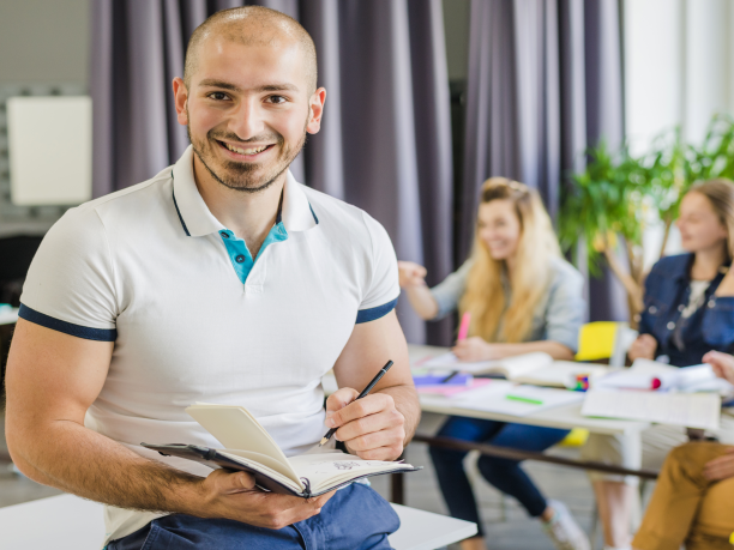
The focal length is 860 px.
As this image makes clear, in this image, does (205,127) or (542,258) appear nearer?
(205,127)

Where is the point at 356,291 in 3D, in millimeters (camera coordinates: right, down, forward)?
(-17, 29, 1463)

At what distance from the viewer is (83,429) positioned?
1.24m

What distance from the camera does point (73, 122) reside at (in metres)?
6.35

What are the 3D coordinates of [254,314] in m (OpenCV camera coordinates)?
(-0.18, 0.06, 1.34)

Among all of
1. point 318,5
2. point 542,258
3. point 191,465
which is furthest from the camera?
point 318,5

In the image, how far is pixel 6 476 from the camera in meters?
3.75

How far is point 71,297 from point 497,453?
1523 mm

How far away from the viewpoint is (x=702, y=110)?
4.31m

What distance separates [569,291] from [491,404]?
890 millimetres

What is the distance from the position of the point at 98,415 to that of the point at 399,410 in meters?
0.49

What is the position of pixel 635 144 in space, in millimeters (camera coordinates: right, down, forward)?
(1395, -680, 4414)

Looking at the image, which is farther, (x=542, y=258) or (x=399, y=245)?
(x=399, y=245)

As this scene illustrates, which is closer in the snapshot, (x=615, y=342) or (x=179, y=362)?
(x=179, y=362)

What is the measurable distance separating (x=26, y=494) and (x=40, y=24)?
13.3 feet

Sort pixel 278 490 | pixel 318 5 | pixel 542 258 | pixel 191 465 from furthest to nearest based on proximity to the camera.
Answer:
pixel 318 5 > pixel 542 258 > pixel 191 465 > pixel 278 490

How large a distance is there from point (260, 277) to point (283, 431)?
26 centimetres

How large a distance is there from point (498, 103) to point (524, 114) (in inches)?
6.1

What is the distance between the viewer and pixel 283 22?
4.51 ft

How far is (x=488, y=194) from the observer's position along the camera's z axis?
3.16m

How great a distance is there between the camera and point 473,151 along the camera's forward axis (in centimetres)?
434

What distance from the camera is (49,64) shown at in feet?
20.8

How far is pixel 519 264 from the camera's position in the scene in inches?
119
